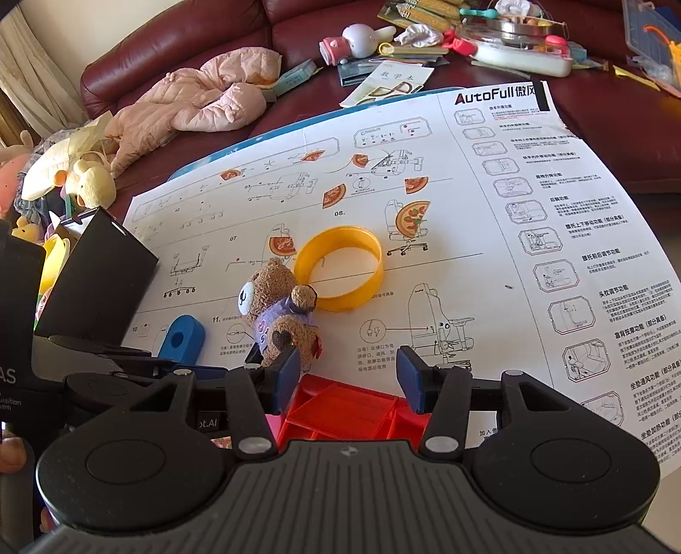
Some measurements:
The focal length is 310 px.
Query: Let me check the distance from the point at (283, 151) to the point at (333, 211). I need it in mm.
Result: 178 mm
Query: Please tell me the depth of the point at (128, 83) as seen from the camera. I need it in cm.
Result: 84.0 cm
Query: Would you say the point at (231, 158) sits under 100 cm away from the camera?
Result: Yes
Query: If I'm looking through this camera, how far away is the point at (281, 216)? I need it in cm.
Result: 36.7 cm
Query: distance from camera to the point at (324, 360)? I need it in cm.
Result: 25.2 cm
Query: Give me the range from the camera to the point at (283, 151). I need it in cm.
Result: 45.3 cm
